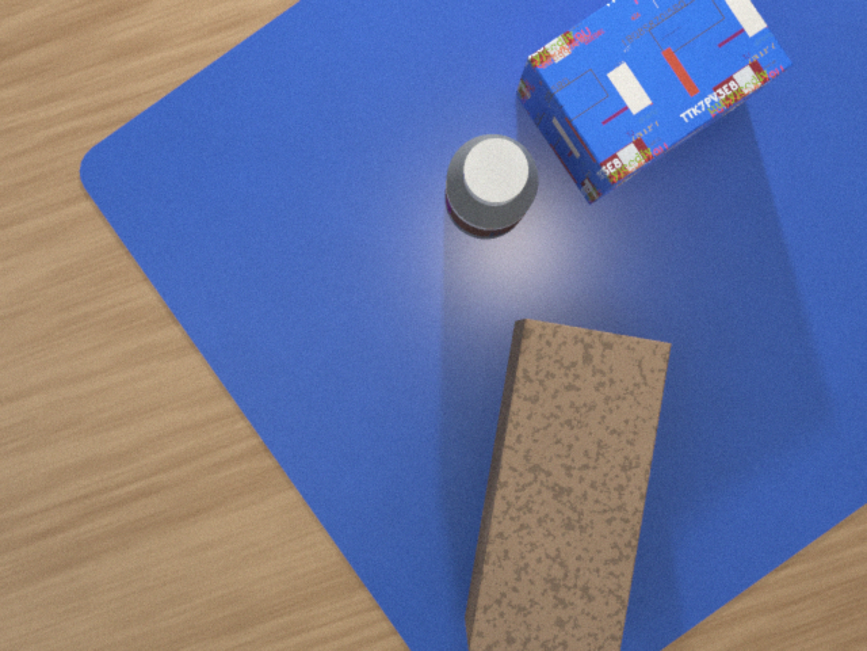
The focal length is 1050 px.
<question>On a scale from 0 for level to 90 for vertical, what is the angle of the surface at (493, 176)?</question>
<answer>0 degrees.</answer>
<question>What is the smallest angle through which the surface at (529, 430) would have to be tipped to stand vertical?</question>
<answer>90 degrees.</answer>
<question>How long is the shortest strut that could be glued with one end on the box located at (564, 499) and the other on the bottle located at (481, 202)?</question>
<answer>0.047 meters.</answer>
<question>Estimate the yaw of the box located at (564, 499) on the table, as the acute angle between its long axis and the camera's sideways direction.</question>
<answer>80 degrees.</answer>
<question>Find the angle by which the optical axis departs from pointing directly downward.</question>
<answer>1 degree.</answer>
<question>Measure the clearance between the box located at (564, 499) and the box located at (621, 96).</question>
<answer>0.071 meters.</answer>
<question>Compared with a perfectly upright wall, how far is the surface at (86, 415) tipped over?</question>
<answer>90 degrees.</answer>
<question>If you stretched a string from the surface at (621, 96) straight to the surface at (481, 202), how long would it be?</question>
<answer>0.086 meters.</answer>
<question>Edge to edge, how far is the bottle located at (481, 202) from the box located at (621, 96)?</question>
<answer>0.023 meters.</answer>
